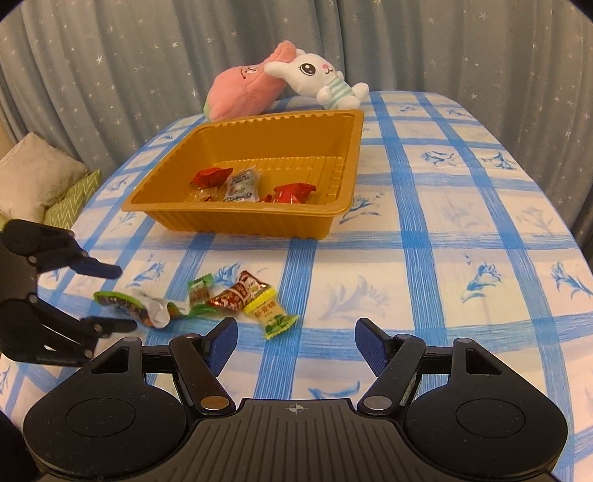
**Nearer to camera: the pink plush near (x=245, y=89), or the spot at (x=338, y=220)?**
spot at (x=338, y=220)

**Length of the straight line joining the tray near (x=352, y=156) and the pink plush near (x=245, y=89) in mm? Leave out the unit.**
348

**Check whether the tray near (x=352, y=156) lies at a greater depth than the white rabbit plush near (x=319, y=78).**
No

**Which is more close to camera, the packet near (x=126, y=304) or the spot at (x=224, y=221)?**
packet near (x=126, y=304)

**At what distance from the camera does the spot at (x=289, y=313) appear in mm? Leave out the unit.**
217

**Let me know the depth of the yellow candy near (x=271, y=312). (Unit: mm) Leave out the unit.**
218

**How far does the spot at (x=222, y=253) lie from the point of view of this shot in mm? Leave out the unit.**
290

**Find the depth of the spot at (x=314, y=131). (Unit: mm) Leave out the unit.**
356

